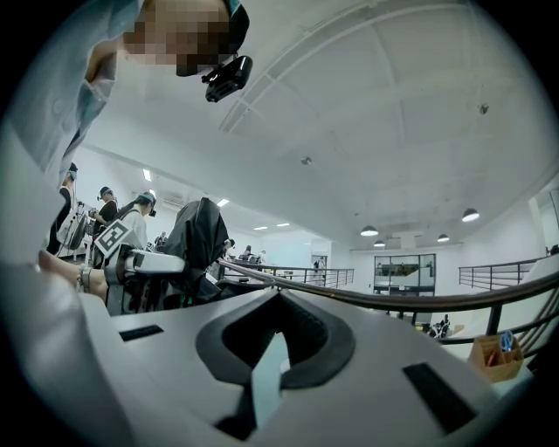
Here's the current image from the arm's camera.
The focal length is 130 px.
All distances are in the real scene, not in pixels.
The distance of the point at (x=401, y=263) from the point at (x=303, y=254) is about 5.200 m.
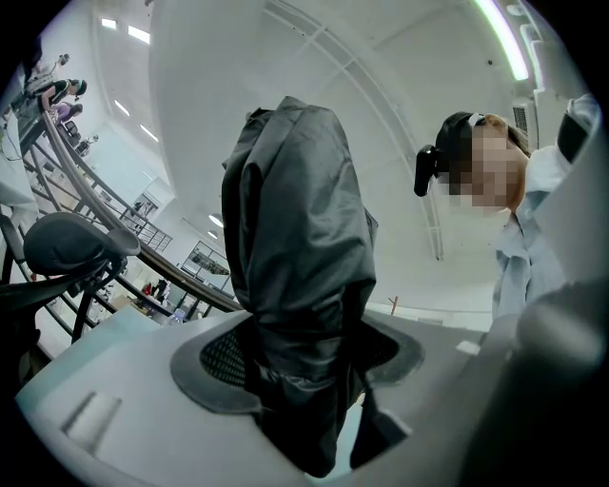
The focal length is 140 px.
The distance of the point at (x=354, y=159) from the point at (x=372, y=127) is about 0.631 m.
